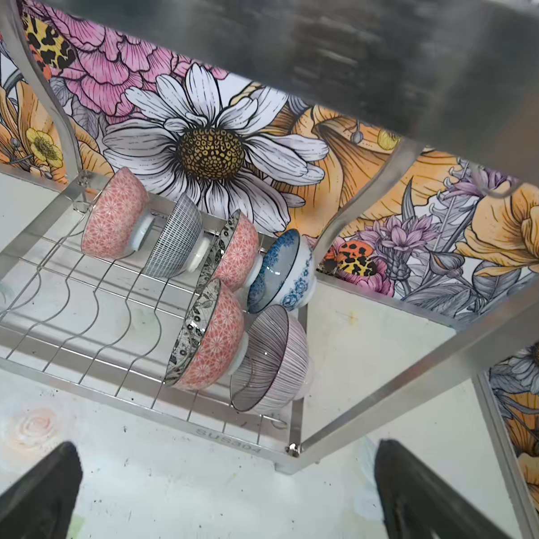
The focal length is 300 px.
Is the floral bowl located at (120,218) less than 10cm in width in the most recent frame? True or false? True.
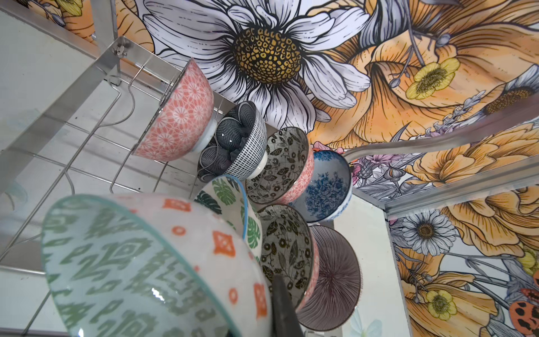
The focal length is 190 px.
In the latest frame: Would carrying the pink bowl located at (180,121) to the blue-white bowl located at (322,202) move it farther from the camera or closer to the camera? Farther.
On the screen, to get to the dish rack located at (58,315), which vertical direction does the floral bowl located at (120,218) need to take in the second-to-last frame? Down.
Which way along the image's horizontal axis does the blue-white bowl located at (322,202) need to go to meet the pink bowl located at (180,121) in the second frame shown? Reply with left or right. Left.
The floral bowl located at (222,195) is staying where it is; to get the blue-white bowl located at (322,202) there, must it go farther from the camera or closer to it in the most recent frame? Closer.
